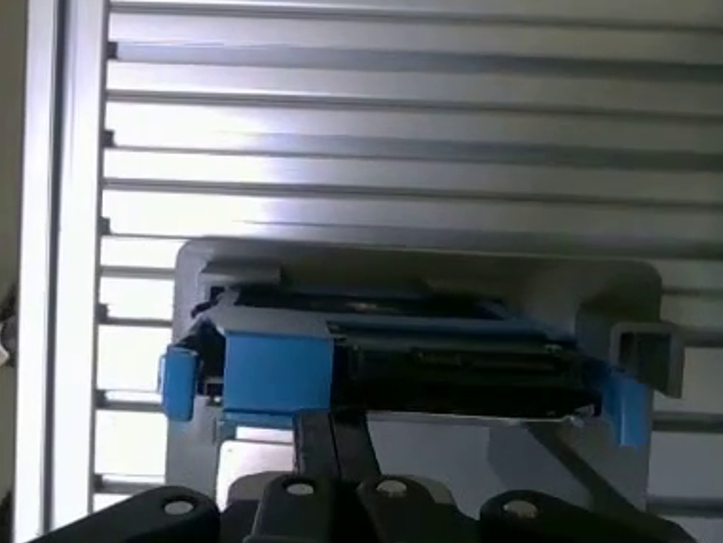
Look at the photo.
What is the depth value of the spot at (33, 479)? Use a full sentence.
From where the picture was taken, the spot at (33, 479) is about 336 millimetres away.
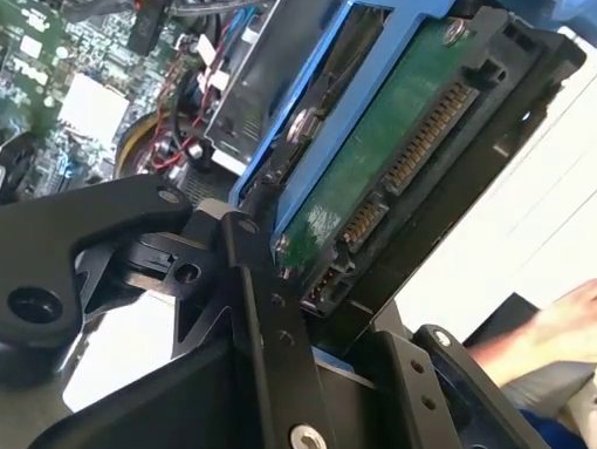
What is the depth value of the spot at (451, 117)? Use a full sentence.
From where the picture was taken, the spot at (451, 117) is about 94 millimetres away.
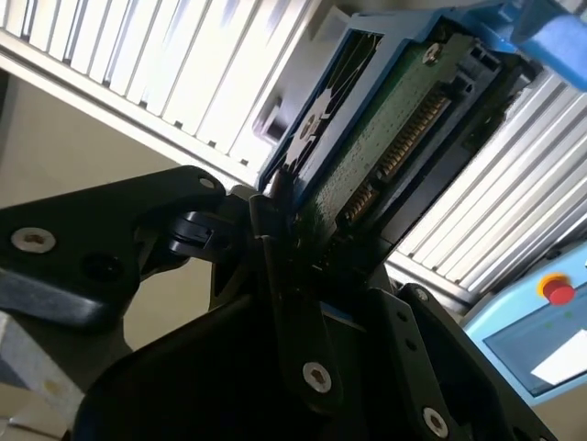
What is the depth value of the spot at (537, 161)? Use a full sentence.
From where the picture was taken, the spot at (537, 161) is about 393 millimetres away.
